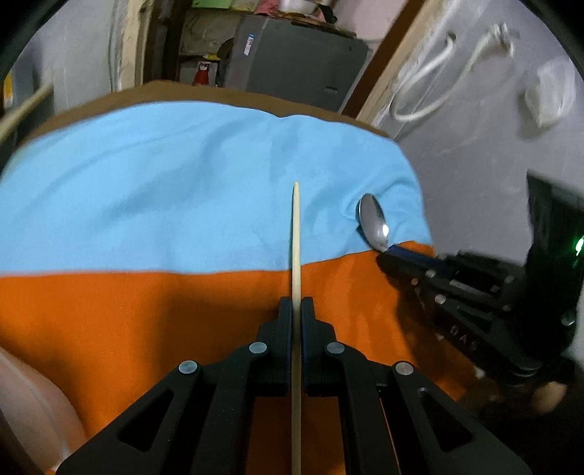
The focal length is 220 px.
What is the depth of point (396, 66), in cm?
45.2
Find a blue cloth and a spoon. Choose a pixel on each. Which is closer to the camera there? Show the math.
Blue cloth: at (177, 187), depth ≈ 12.9 cm
Spoon: at (372, 220), depth ≈ 16.8 cm
Compare the depths: 12.9 < 16.8
Answer: blue cloth
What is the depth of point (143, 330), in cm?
8.7
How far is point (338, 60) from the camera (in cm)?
70.1
